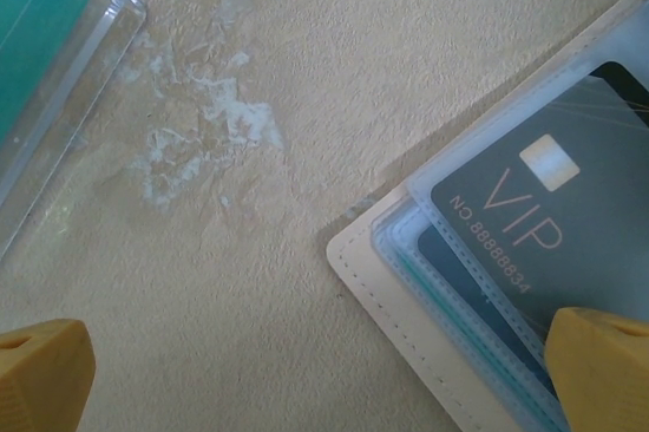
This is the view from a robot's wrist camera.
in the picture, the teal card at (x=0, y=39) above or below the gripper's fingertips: above
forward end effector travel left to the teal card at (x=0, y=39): 2.1 inches
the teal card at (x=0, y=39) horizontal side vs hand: left
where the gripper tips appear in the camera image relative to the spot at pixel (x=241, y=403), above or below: above
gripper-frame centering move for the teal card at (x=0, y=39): left: 3.3 inches, up: 1.9 inches
